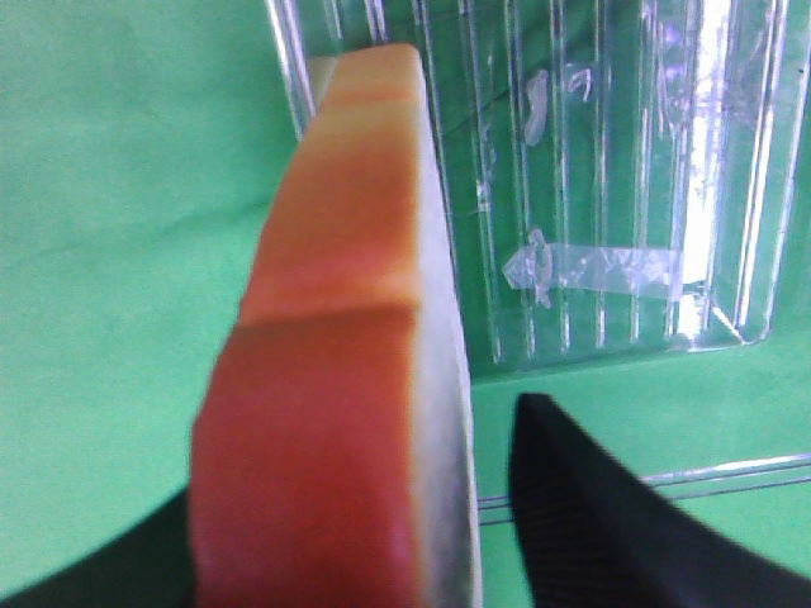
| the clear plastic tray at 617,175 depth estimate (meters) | 0.176 |
